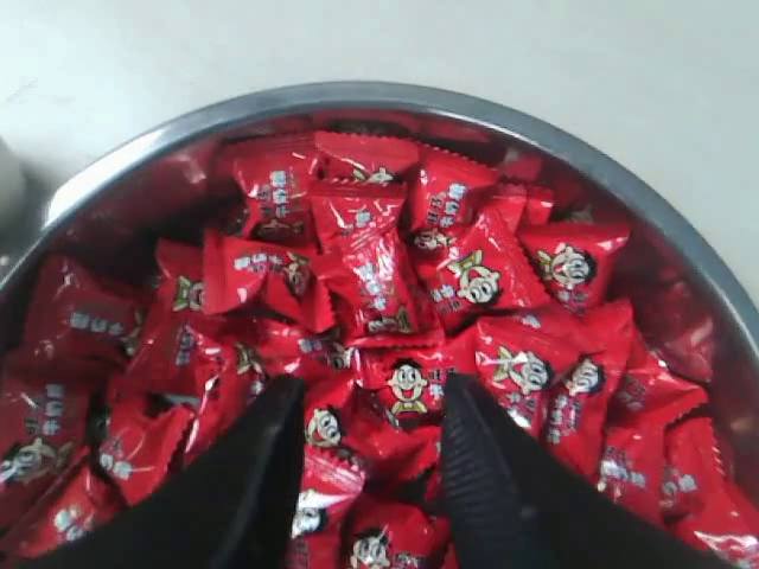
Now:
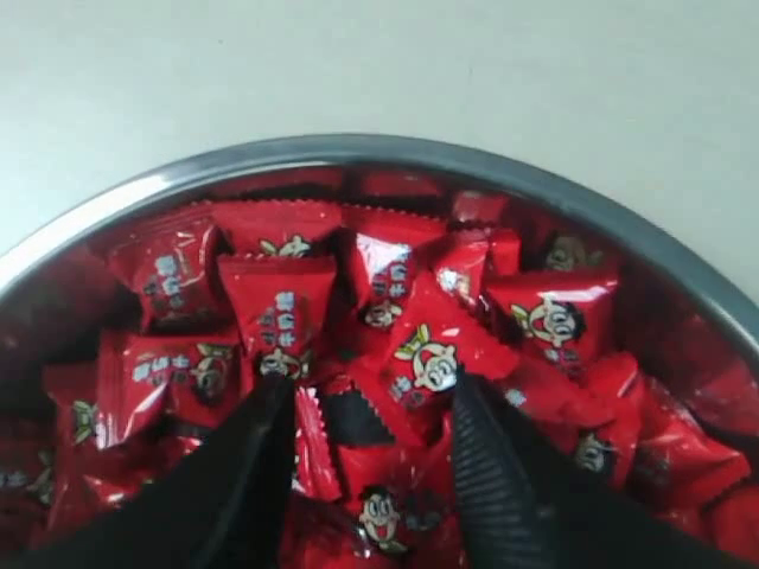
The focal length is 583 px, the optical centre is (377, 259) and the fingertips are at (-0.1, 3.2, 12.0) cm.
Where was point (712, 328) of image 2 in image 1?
[696, 290]
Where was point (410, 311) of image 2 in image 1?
[470, 238]
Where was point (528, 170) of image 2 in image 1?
[568, 138]
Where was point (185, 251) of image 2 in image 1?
[296, 169]
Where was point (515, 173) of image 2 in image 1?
[559, 141]
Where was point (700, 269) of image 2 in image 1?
[696, 243]
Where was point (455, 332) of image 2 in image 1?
[504, 261]
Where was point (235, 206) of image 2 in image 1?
[336, 136]
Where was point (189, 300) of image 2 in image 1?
[291, 211]
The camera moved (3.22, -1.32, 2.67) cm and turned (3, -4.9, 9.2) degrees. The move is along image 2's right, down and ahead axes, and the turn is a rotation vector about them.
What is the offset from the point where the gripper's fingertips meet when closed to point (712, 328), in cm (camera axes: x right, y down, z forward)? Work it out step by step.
Same point in image 1: (696, 290)
Lens distortion: small
With the camera's turn undone = (696, 290) rotated by (-3, 4.9, -9.2) degrees = (768, 265)
Parallax in y = 265 − 328 = -63 px
Pixels from centre = 265 − 259 = 6 px
Depth = (focal length × move down − pixels from centre × move ahead) / parallax = (583 × (-1.32) − 6 × 2.67) / (-63) = (-769.56 − 16.02) / (-63) = -785.58 / (-63) = 12.5 cm
Right of the camera = (x − centre x) × depth / focal length = (712 − 377) × 12.5 / 583 = 7.2 cm
Down from the camera = (y − centre y) × depth / focal length = (328 − 259) × 12.5 / 583 = 1.5 cm
From the fingertips = (right, down, depth) − fingertips = (7.2, 1.5, 12.5) − (-0.1, 3.2, 12.0) = (7.3, -1.7, 0.5) cm
Between the fingers? no
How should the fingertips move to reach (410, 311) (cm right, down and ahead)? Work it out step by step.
Same point in image 1: (470, 238)
Lens distortion: small
With the camera's turn undone = (470, 238) rotated by (-3, 4.9, -9.2) degrees = (519, 249)
Parallax in x = 519 − 410 = 109 px
Pixels from centre = 519 − 377 = 142 px
Depth = (focal length × move right − pixels from centre × move ahead) / parallax = (583 × 3.22 − 142 × 2.67) / 109 = (1877.26 − 379.14) / 109 = 1498.12 / 109 = 13.7 cm
Right of the camera = (x − centre x) × depth / focal length = (410 − 377) × 13.7 / 583 = 0.8 cm
Down from the camera = (y − centre y) × depth / focal length = (311 − 259) × 13.7 / 583 = 1.2 cm
From the fingertips = (right, down, depth) − fingertips = (0.8, 1.2, 13.7) − (-0.1, 3.2, 12.0) = (0.9, -2.0, 1.7) cm
Between the fingers? no
